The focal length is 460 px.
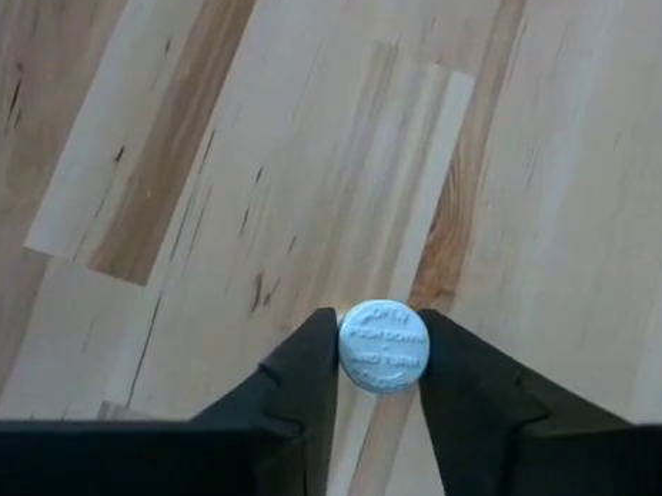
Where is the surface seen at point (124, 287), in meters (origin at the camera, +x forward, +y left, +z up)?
(0.161, 0.071, -0.014)

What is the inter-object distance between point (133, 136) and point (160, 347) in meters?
0.07

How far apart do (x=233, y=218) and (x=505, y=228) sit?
9.9 centimetres

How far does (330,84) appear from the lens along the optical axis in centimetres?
17.2

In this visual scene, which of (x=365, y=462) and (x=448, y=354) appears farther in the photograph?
(x=365, y=462)

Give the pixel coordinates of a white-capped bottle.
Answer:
[381, 347]

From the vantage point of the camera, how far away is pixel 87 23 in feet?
0.56

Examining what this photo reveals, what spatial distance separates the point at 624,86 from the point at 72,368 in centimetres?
22.9

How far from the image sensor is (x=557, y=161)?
173 mm

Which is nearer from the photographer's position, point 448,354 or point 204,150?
point 448,354

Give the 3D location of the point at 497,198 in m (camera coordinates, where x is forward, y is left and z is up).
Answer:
(0.170, -0.062, 0.018)

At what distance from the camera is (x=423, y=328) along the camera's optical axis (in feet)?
0.30

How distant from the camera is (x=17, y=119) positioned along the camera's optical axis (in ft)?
0.54

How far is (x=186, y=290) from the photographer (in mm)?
162

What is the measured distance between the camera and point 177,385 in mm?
159

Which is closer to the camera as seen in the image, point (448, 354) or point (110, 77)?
point (448, 354)

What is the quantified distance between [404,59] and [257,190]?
75 millimetres

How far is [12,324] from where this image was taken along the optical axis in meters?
0.16
